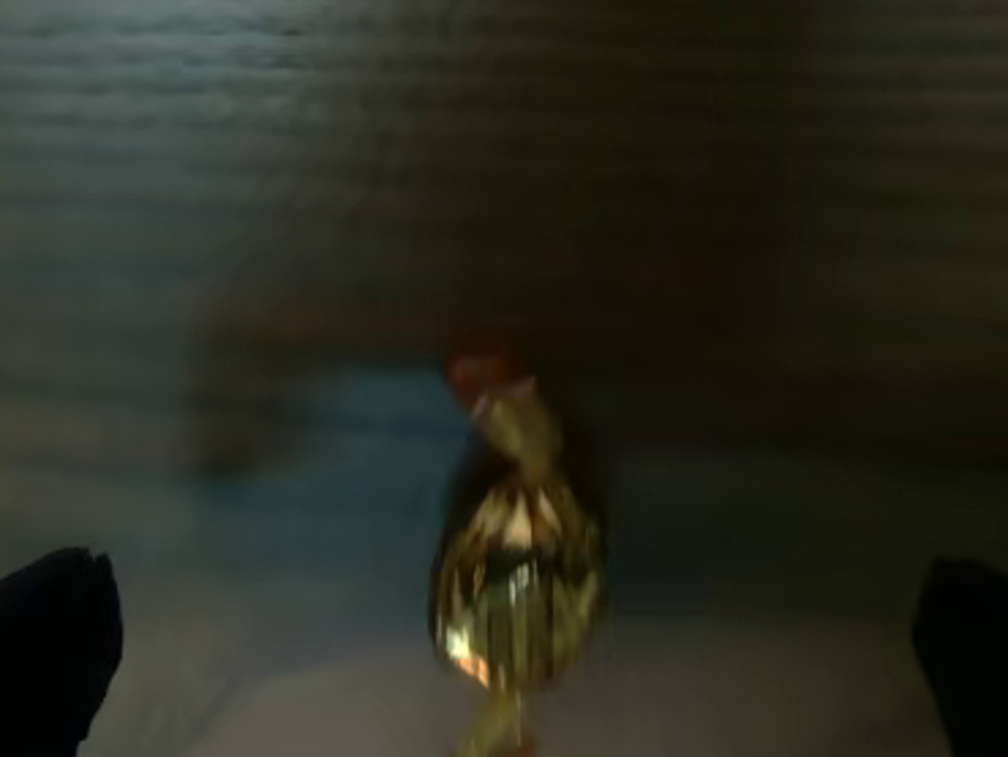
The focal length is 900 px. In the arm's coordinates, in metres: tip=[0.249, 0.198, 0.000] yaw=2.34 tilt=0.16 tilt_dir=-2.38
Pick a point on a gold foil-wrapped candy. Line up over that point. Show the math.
Gold foil-wrapped candy: pixel (510, 559)
Where the gripper would land: (530, 521)
Offset right in the picture ≈ -0.002 m
Offset up in the picture ≈ -0.005 m
Picture right, in the arm's axes = (cos(yaw), sin(yaw)) = (cos(2.34), sin(2.34)) = (-0.696, 0.718)
Picture up, in the arm's axes = (-sin(yaw), cos(yaw)) = (-0.718, -0.696)
Move = offset right × picture right + offset up × picture up = -0.002 × (-0.696, 0.718) + (-0.005) × (-0.718, -0.696) = (0.005, 0.002) m
Goal = tip + move = (0.249, 0.198) + (0.005, 0.002) = (0.254, 0.200) m
Distance to move = √(0.005² + 0.002²) = 0.005 m
Lined up to begin with (within 0.02 m)? 0.005 < 0.02, so yes
